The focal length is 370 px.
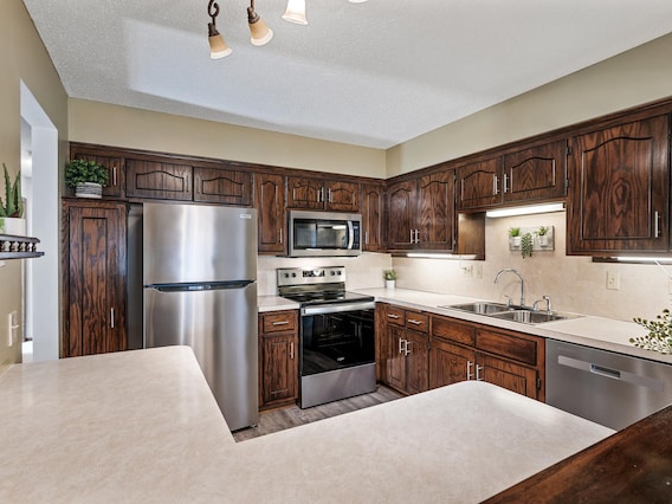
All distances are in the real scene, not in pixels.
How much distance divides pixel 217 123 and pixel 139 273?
58.5 inches

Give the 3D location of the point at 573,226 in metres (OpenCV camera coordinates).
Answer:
(1.51, -0.16, 2.35)

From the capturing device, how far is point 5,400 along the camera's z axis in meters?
1.17

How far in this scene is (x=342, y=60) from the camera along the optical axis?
223 cm

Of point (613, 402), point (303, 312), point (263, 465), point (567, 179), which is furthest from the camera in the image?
point (303, 312)

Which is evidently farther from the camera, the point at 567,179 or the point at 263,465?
the point at 567,179

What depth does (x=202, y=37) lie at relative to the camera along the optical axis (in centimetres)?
201

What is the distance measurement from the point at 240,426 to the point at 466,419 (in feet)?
7.69

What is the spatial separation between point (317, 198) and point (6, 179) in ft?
9.03

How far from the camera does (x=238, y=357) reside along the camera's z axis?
2860 millimetres

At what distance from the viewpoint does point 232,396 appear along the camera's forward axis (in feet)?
9.29

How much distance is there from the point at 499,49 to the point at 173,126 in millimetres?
2514

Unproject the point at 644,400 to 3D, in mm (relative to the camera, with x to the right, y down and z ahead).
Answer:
(1507, 726, 1802)

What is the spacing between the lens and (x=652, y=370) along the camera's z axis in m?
1.77

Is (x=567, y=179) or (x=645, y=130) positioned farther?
(x=567, y=179)

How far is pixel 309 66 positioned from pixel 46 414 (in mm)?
2120

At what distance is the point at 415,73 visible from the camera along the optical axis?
2408 mm

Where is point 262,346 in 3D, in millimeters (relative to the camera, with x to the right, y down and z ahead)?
(-606, 774, 3083)

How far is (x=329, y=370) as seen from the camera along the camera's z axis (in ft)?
10.9

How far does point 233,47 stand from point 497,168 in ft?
6.68

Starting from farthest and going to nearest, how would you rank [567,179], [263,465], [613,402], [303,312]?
[303,312] → [567,179] → [613,402] → [263,465]

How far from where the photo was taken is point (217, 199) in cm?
328
